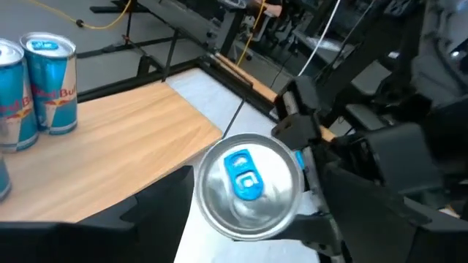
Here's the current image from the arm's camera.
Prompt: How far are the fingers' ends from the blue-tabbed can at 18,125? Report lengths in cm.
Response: 33.4 cm from the fingertips.

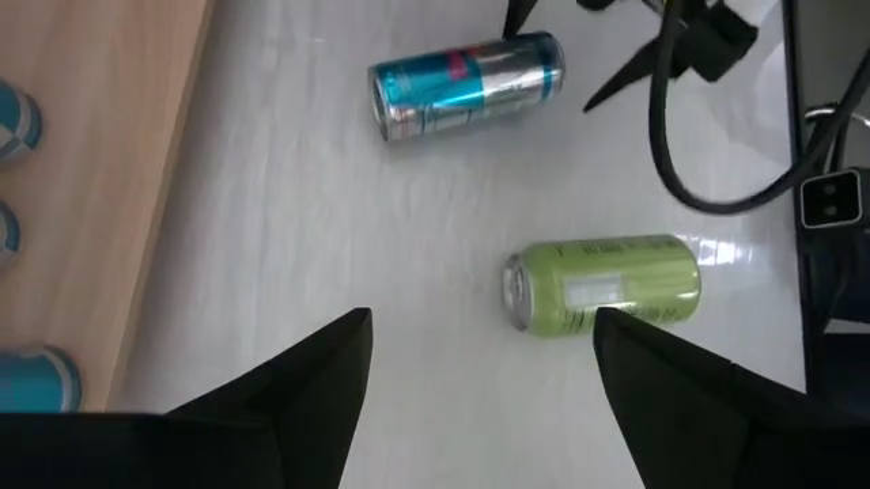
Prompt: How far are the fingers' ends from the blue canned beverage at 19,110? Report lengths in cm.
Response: 27.7 cm from the fingertips.

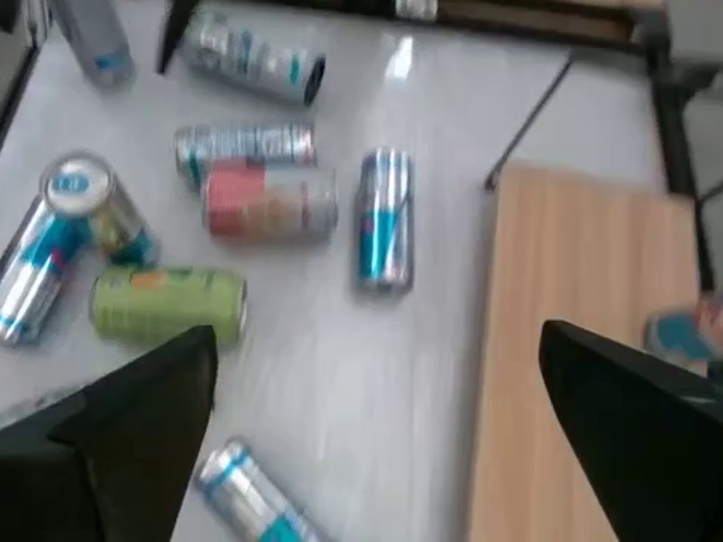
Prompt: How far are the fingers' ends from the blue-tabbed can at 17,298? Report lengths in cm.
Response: 39.8 cm from the fingertips.

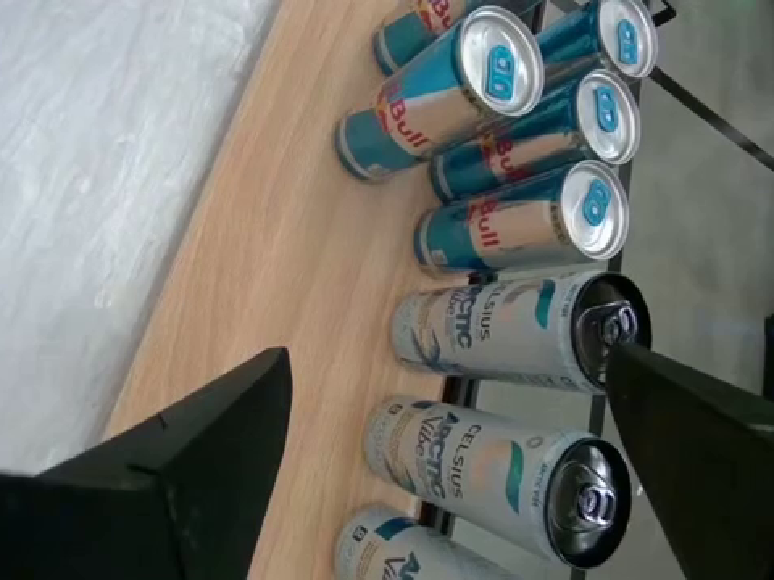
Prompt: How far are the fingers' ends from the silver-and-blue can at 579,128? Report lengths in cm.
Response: 21.4 cm from the fingertips.

